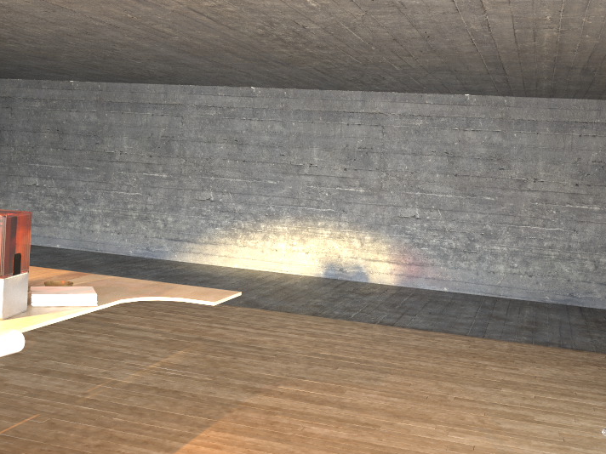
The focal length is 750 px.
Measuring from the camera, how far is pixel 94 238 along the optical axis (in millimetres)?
11543

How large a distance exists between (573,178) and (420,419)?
5803 millimetres

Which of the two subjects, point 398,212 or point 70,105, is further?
point 70,105

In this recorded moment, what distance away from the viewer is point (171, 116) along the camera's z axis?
11031 millimetres

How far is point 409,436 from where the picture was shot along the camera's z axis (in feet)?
14.0

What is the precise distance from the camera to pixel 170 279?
374 inches

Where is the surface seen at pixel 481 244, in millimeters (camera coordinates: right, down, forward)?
(2322, 224, 9796)

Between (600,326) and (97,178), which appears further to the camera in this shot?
(97,178)

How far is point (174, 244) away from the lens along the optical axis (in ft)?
36.6

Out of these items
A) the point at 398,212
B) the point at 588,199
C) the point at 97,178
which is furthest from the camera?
the point at 97,178

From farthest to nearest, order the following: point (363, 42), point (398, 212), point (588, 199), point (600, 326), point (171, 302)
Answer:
point (398, 212)
point (588, 199)
point (600, 326)
point (171, 302)
point (363, 42)

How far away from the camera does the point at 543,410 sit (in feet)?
16.1

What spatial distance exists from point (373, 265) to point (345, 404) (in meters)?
5.55

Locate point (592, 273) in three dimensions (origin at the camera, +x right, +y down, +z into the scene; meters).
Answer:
(3.62, 0.58, 9.41)

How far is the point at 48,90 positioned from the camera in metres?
11.6

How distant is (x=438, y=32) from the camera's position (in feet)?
17.9

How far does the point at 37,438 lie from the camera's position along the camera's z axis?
12.8ft

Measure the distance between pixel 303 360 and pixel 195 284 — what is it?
12.3ft

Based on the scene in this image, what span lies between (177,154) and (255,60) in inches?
144

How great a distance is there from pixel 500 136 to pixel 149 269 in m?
4.97

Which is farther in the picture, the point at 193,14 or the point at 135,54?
the point at 135,54

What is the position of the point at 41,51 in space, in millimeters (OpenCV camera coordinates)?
(-2838, -1907, 8079)

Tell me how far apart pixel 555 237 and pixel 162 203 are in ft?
18.2
